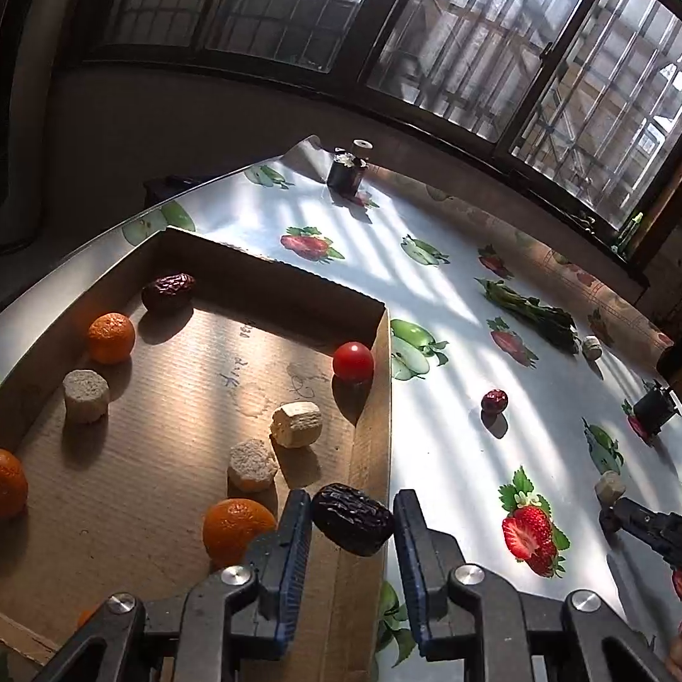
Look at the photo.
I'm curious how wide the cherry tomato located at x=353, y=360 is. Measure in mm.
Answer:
28 millimetres.
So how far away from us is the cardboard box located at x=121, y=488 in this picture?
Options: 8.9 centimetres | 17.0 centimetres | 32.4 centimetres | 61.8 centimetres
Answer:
17.0 centimetres
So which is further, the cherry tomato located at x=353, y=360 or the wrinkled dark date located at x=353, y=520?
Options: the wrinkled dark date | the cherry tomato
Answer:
the cherry tomato
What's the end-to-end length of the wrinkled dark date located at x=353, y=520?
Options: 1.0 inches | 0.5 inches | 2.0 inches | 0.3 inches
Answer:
1.0 inches
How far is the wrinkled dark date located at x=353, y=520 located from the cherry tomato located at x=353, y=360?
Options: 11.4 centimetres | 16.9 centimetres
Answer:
16.9 centimetres
